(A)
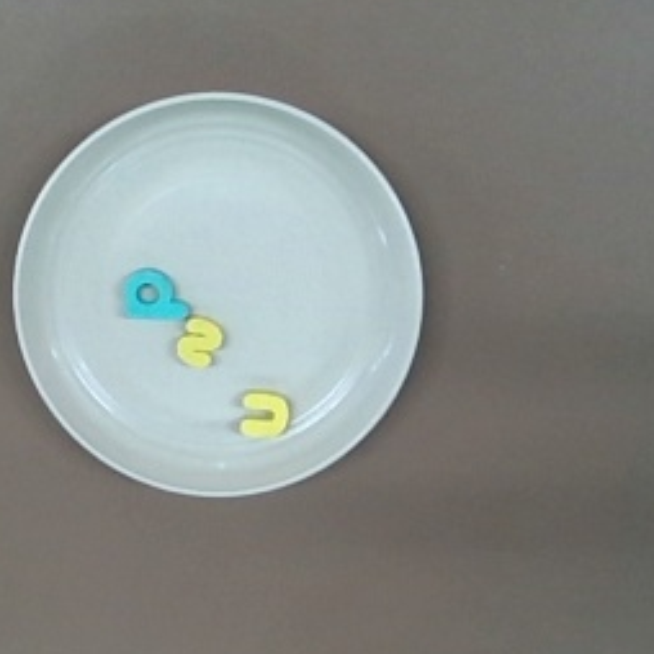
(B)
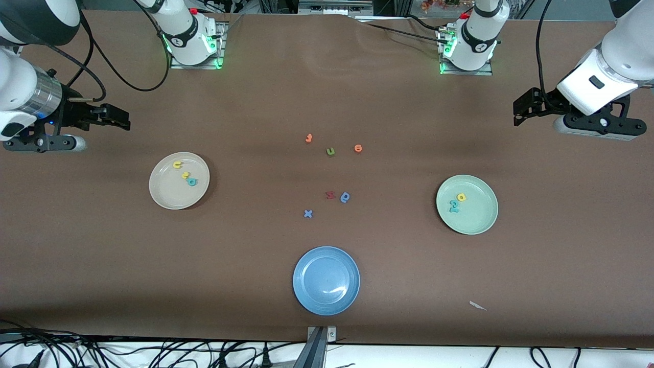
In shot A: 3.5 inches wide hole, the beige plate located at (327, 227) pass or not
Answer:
no
